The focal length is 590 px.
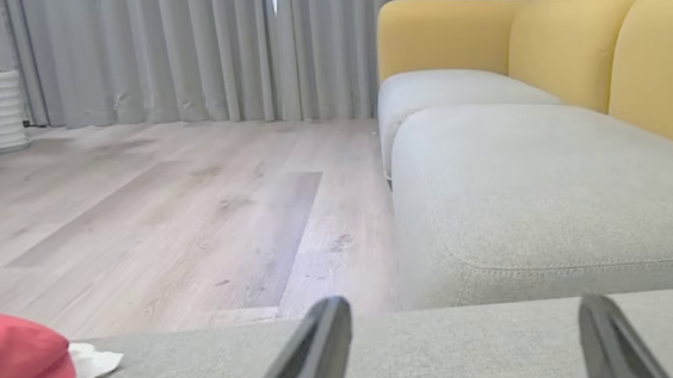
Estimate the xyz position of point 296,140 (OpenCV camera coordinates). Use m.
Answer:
(-0.185, -0.238, 3.090)

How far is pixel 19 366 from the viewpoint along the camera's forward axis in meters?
0.306

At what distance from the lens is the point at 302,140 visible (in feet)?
10.120

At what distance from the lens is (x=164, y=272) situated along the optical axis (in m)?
1.526

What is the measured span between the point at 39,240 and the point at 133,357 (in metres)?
1.589

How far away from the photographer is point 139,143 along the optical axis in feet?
10.399

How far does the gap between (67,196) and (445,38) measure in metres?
1.675

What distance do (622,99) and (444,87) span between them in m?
0.647

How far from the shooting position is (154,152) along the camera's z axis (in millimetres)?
2976

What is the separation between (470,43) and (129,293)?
1930mm

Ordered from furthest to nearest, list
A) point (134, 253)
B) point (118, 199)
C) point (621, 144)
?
point (118, 199), point (134, 253), point (621, 144)

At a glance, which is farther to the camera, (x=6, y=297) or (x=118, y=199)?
(x=118, y=199)

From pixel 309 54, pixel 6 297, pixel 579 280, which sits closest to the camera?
pixel 579 280

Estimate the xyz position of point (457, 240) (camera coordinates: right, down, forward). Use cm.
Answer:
(13.6, 5.7, 64.9)

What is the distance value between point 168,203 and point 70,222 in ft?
0.962

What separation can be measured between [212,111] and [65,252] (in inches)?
85.21

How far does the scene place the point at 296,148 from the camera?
2911 millimetres

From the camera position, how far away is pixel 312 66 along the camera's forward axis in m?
3.689

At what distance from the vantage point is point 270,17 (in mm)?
3640

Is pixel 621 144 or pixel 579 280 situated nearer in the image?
pixel 579 280

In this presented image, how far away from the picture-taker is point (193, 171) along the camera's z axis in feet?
8.375

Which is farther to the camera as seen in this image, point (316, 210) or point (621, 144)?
point (316, 210)

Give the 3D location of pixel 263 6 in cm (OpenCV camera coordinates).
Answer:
(-39.1, -102.9, 363.4)
